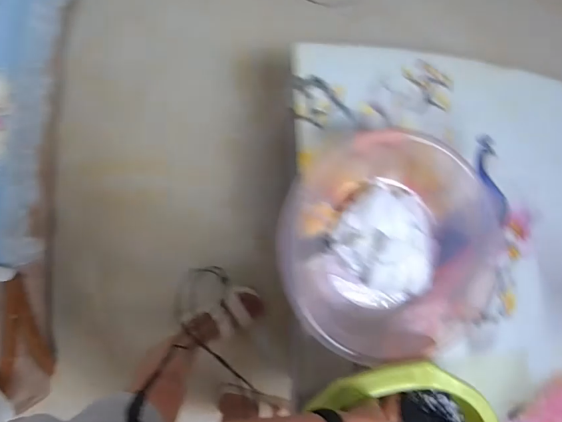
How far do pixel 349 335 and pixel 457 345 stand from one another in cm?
25.0

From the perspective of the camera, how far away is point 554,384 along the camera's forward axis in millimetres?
714

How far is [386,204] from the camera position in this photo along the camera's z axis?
2.132ft

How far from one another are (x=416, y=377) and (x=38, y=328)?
3.269 feet

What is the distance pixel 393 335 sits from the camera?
2.045ft

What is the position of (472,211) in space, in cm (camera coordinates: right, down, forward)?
(35.9, -1.0, 70.6)

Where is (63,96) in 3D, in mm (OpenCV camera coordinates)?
(-617, -358, 1053)

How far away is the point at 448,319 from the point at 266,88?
2.383ft

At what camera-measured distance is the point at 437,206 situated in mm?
703

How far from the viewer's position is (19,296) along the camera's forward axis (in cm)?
87.7

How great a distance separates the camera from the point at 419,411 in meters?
0.588

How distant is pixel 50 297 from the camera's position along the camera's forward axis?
106.2 cm

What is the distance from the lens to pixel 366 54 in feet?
2.316

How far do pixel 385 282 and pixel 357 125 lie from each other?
0.272 metres

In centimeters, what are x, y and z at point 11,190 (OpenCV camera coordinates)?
(-56.4, -6.1, 73.4)

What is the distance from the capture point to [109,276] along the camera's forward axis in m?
1.080
